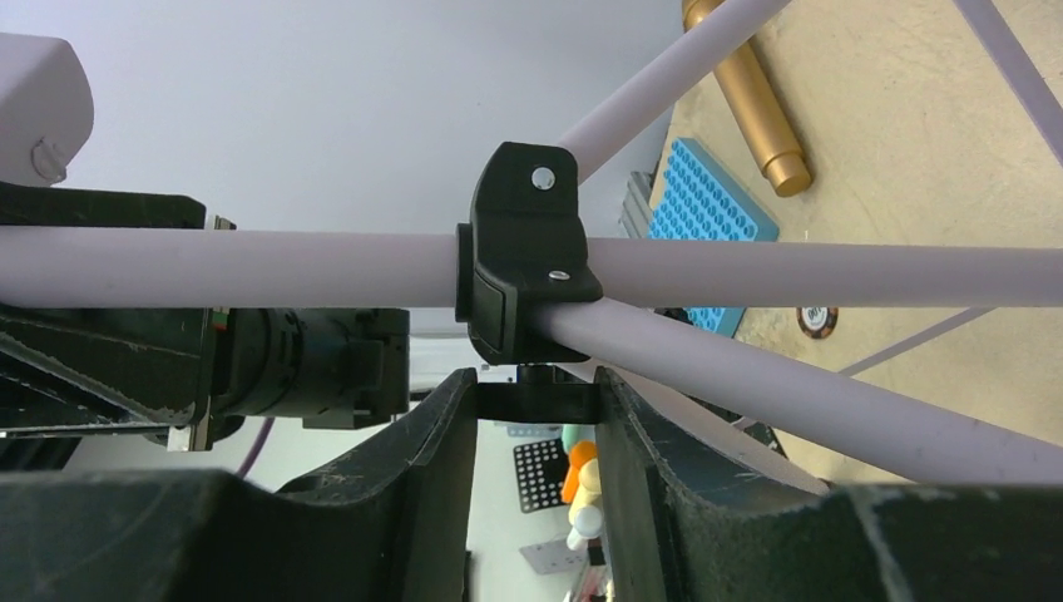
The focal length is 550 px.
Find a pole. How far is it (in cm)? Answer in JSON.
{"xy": [928, 444], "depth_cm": 8.7}
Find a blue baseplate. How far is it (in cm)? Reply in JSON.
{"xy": [706, 210], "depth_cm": 49.3}
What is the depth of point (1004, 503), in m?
0.032
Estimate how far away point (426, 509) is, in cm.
7.7
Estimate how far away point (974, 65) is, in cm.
26.5
